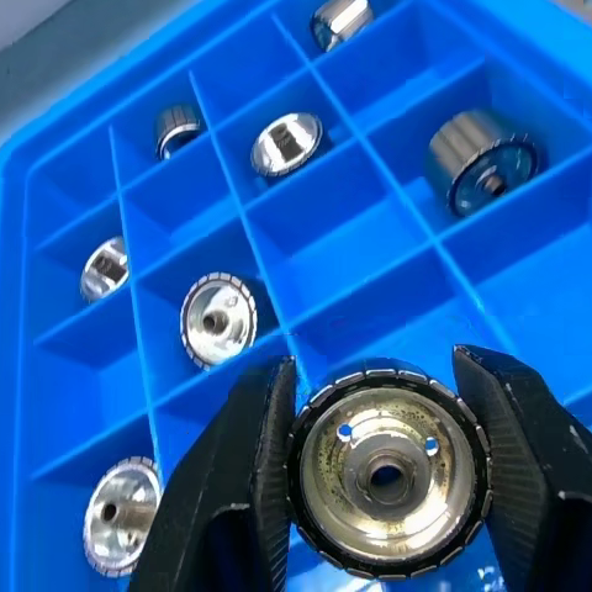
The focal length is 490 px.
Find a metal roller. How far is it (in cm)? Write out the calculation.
Position in the image: (479, 159)
Endpoints: (432, 184), (519, 131)
Apparent span = sqrt((519 - 432)^2 + (184 - 131)^2) = 102 px
Real span: about 3.2 cm
Depth = focal length * real span / apparent span = 490 * 3.2 / 102 = 15.4 cm
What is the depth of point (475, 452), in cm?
8.8
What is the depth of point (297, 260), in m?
0.200
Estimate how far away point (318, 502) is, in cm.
9.1
